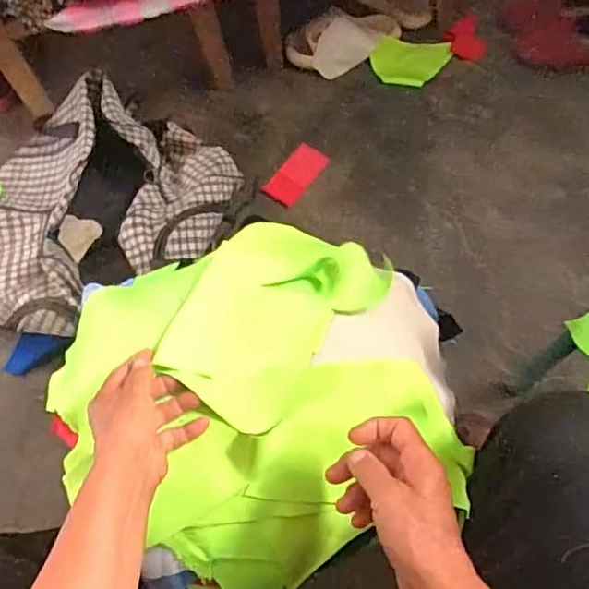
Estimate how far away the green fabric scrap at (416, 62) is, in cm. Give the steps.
Endpoints: (369, 55), (448, 62)
Actual span ≈ 16.0 cm
Span in pixels = sqrt((448 - 369)^2 + (62 - 55)^2) = 79 px
Focal length ≈ 610 px
Distance from the camera = focal length * actual span / span in pixels = 610 * 16.0 / 79 = 123.5 cm
